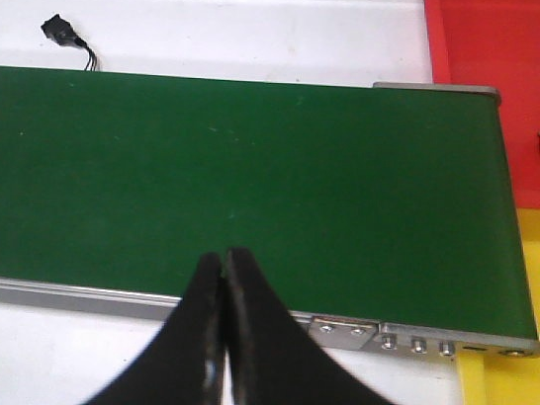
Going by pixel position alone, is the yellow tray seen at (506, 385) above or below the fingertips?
The yellow tray seen at (506, 385) appears below the fingertips in the photo.
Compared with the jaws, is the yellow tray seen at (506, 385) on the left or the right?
I'd say right.
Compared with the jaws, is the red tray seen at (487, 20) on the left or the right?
I'd say right.
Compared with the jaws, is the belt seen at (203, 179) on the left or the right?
I'd say left.
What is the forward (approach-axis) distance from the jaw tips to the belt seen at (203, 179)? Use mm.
Estimated 170 millimeters.
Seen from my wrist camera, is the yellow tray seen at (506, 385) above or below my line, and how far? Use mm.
A correction of 156 millimeters down.
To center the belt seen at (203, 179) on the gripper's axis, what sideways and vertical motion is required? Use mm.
In the gripper's own frame, pointing the fingers straight at the belt seen at (203, 179) calls for a shift of 15 millimeters left and 44 millimeters down.
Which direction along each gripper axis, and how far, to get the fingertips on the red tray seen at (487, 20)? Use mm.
It's 224 millimeters right, 32 millimeters up and 341 millimeters forward in the gripper's frame.
